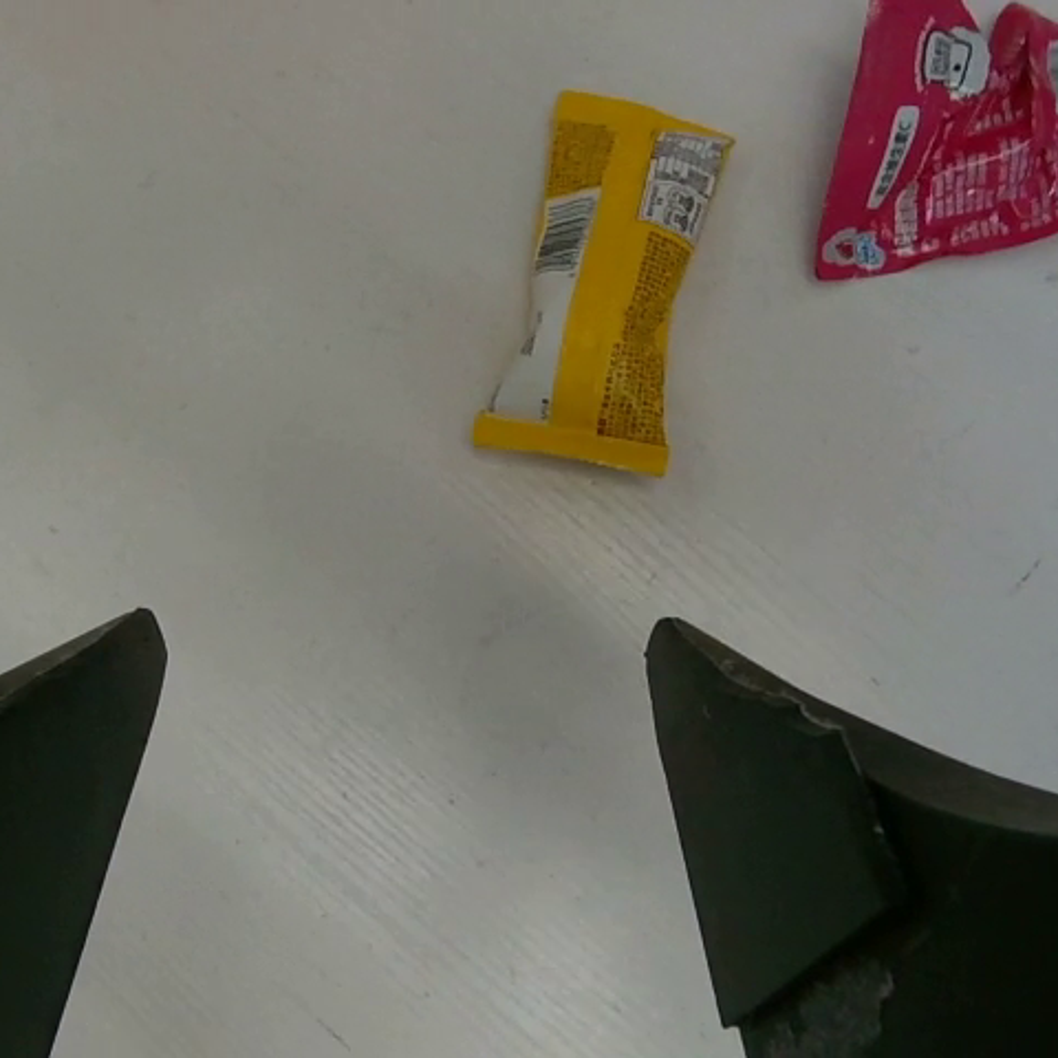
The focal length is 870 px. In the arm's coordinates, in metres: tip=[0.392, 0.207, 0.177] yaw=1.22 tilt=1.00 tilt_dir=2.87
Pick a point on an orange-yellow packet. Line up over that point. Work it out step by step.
Orange-yellow packet: at (631, 177)
Spot straight below the gripper: (475, 636)
Error right in the image ≈ 0.054 m
Error up in the image ≈ 0.153 m
Image right, in the arm's axes = (cos(yaw), sin(yaw)) = (cos(1.22), sin(1.22)) = (0.344, 0.939)
Image up, in the arm's axes = (-sin(yaw), cos(yaw)) = (-0.939, 0.344)
Move = error right * image right + error up * image up = 0.054 * (0.344, 0.939) + 0.153 * (-0.939, 0.344) = (-0.125, 0.103) m
Goal = tip + move = (0.392, 0.207) + (-0.125, 0.103) = (0.267, 0.310) m
Distance to move = sqrt((-0.125)^2 + 0.103^2) = 0.162 m
Lined up already (within 0.02 m)? 0.162 >= 0.02, so no
